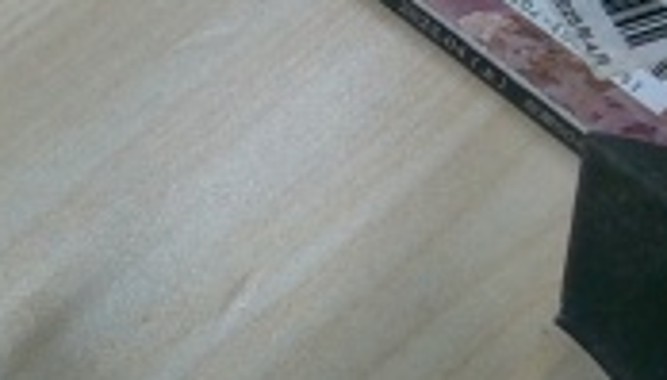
Query: Which is at a greater distance from the camera, the spot at (438,63) or the spot at (592,270)?
Result: The spot at (438,63).
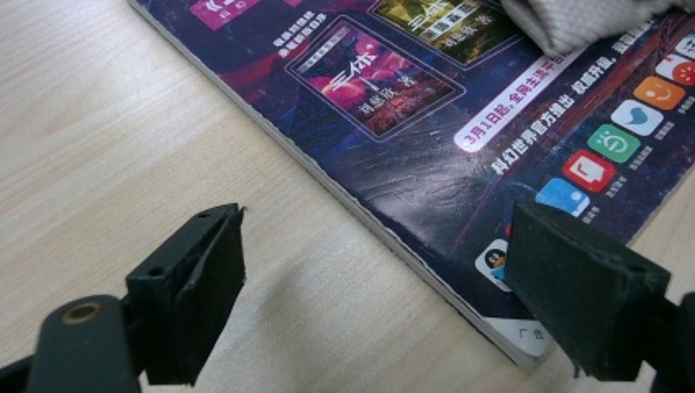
Query: Which is at a greater distance from the camera, the spot at (279,344) or the spot at (123,221)?
Result: The spot at (123,221).
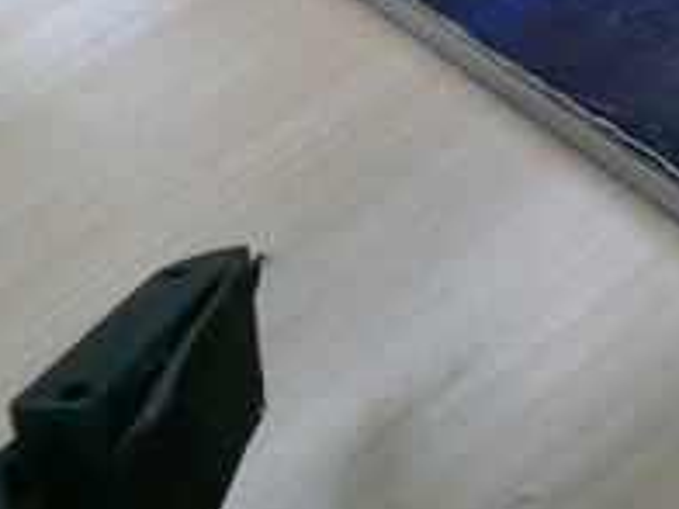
Query: Which is at a greater distance from the camera, the spot at (559,386) or the spot at (362,167)?
Result: The spot at (362,167).
